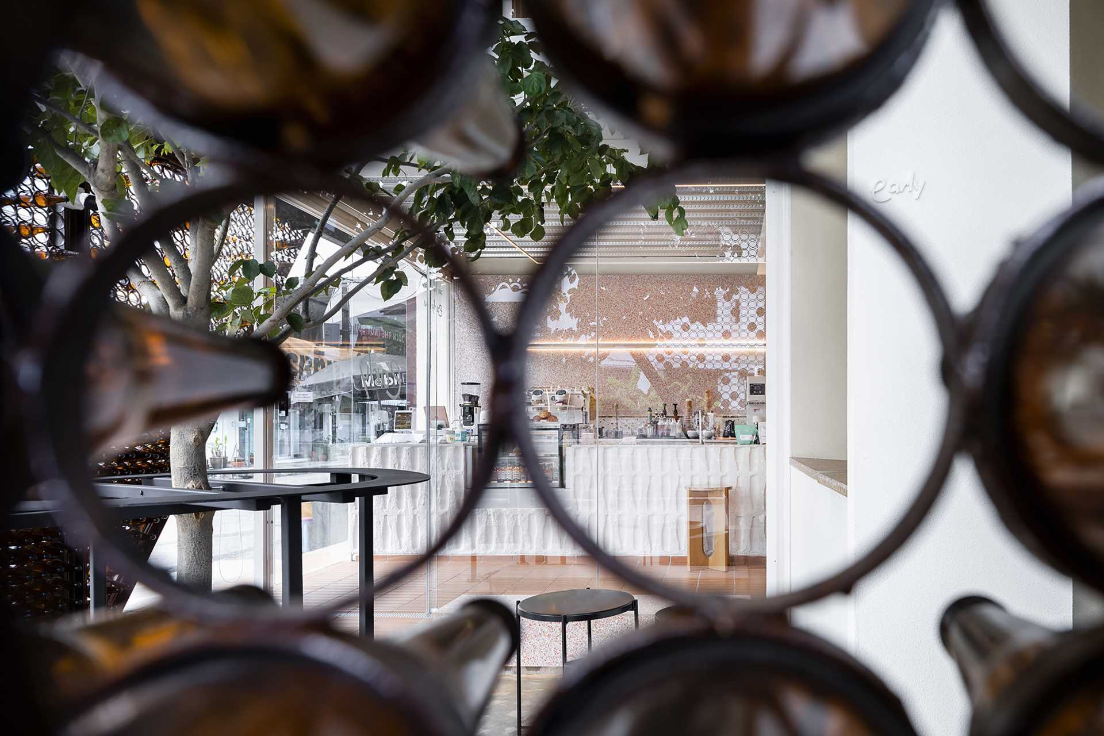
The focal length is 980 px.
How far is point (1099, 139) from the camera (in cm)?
51.4
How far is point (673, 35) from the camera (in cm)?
49.1
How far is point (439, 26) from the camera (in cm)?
50.2
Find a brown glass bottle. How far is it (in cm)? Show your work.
Location: (171, 375)
Endpoints: (89, 386), (286, 362)
Apparent size = √((286 − 89)² + (386 − 362)²) = 198 px
Real size ≈ 11.0 cm
Depth = focal length × real size / apparent size = 980 × 11.0 / 198 = 54.4 cm
